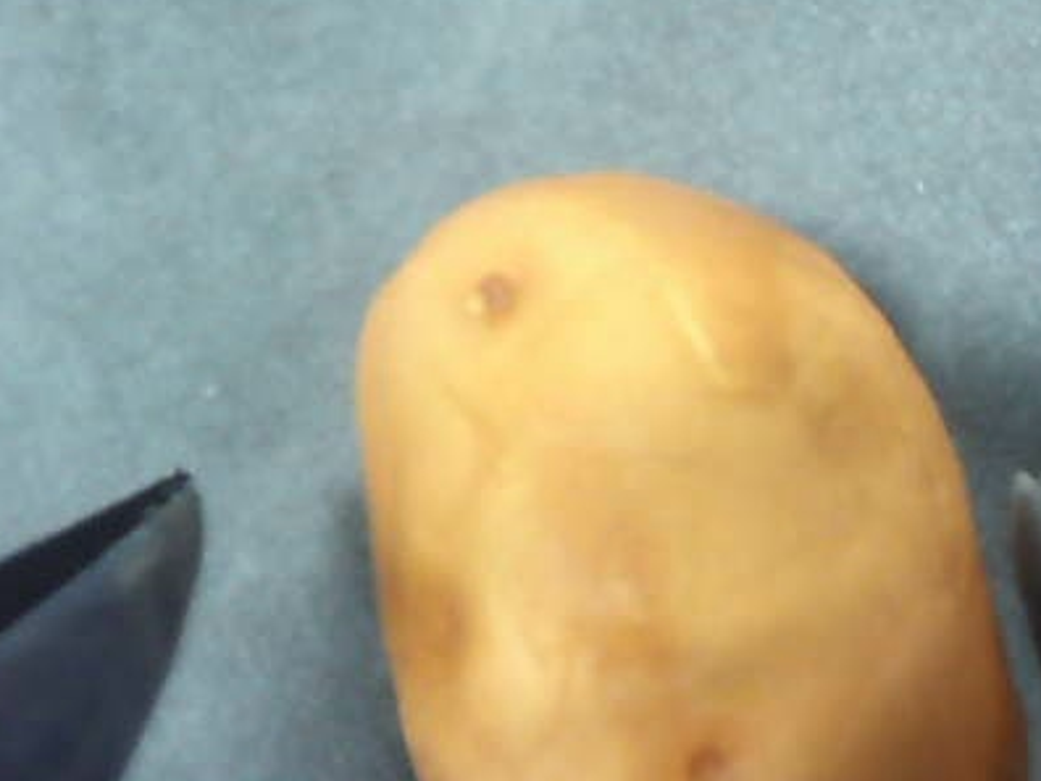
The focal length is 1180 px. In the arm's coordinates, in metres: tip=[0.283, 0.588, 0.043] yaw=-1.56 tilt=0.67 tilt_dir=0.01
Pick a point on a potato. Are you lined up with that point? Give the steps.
Potato: at (674, 545)
Where the gripper would land if it went straight down: (627, 503)
Offset right in the image ≈ 0.004 m
Offset up in the image ≈ -0.006 m
Image right, in the arm's axes = (cos(yaw), sin(yaw)) = (cos(-1.56), sin(-1.56)) = (0.011, -1.000)
Image up, in the arm's axes = (-sin(yaw), cos(yaw)) = (1.000, 0.011)
Move = offset right × image right + offset up × image up = 0.004 × (0.011, -1.000) + (-0.006) × (1.000, 0.011) = (-0.006, -0.004) m
Target = tip + move = (0.283, 0.588) + (-0.006, -0.004) = (0.277, 0.584) m
Length of the move = √((-0.006)² + (-0.004)²) = 0.007 m
Lined up (within 0.02 m)? 0.007 < 0.02, so yes
